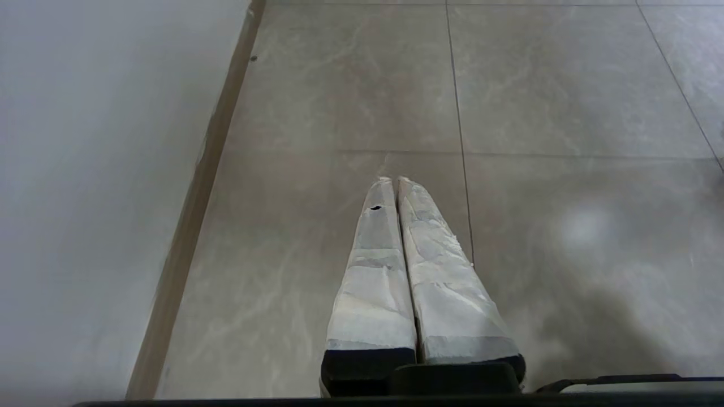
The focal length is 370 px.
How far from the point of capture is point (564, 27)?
3.707 feet

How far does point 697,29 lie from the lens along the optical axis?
110.9 cm

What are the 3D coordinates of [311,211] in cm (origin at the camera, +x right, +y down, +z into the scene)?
(-11.2, 0.2, 83.4)

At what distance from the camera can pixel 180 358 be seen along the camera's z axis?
2.256ft

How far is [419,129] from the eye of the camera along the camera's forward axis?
3.094 ft

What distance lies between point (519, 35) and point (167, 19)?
960mm

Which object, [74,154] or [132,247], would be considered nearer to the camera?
[74,154]

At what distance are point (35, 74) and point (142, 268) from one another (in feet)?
1.10

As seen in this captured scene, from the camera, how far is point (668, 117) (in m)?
0.94

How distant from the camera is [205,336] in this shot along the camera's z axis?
0.71 metres

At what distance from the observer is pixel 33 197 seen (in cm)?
44.0

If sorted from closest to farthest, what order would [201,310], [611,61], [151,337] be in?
1. [151,337]
2. [201,310]
3. [611,61]

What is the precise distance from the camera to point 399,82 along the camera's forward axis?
1.03 m

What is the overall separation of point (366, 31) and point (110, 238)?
918mm

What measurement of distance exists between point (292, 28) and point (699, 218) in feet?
3.85

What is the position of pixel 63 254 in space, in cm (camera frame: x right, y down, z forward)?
(-39.4, 5.8, 48.5)

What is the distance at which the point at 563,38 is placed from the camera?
3.620 ft

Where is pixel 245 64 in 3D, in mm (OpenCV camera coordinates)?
(-334, -420, 1060)

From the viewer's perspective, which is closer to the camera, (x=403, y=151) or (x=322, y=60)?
(x=403, y=151)

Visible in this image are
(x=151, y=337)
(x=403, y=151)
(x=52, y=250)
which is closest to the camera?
(x=52, y=250)

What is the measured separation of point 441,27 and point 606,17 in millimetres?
523

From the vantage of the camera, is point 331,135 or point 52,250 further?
point 331,135

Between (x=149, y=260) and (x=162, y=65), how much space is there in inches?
14.21
